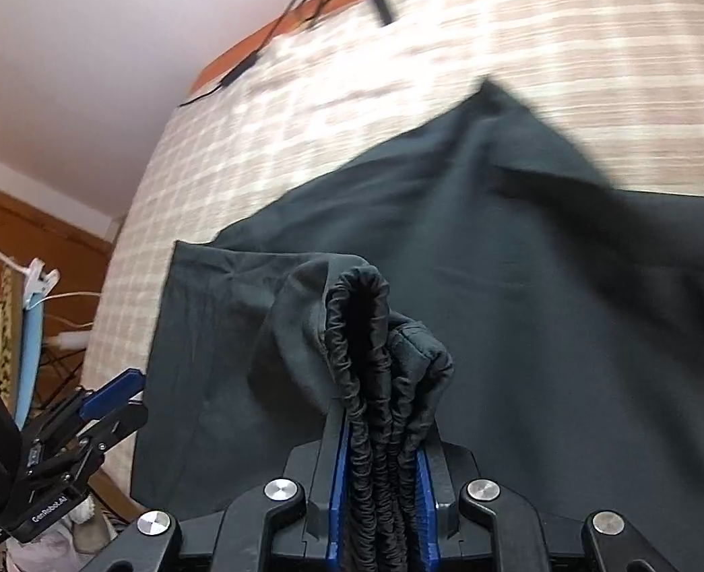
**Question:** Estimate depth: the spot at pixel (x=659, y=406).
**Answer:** ~12.2 cm

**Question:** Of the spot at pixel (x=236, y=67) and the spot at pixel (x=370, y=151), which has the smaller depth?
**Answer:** The spot at pixel (x=370, y=151)

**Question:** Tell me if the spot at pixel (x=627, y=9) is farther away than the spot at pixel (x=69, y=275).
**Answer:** No

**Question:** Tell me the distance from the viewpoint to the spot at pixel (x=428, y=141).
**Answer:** ~23.1 cm

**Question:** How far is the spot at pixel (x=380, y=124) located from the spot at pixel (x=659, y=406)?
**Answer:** ~24.1 cm

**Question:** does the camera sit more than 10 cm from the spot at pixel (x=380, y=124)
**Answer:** Yes

